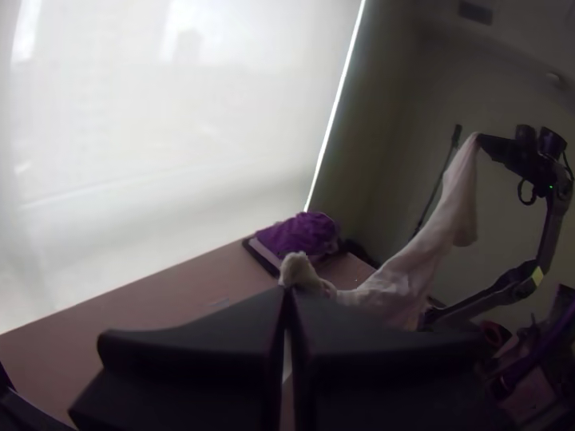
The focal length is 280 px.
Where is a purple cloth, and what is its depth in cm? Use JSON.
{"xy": [307, 232], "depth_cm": 89.3}
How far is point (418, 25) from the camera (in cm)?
143.4
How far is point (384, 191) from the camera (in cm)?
200.3
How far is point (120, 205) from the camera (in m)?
0.671
